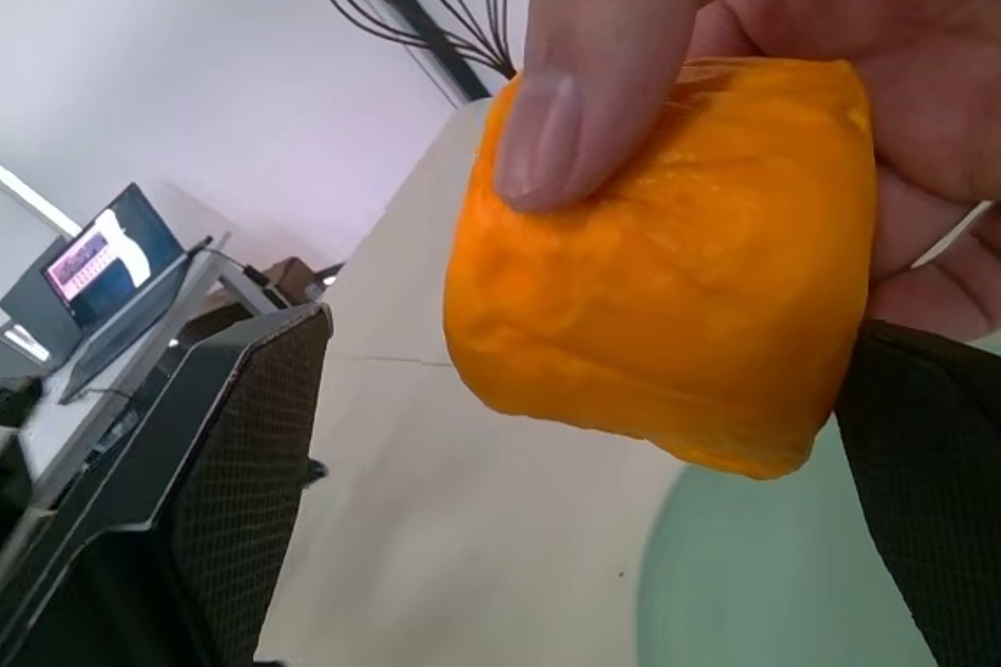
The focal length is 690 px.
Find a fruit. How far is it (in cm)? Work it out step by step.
Position in the image: (671, 269)
Opposite edges: (469, 188), (867, 287)
Apparent span = √((867 − 469)² + (287 − 188)²) = 410 px
True span ≈ 5.2 cm
Depth = focal length × true span ÷ apparent span = 690 × 5.2 ÷ 410 = 8.8 cm
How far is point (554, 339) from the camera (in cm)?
9.1
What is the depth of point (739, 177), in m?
0.09
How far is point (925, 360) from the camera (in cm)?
7.7
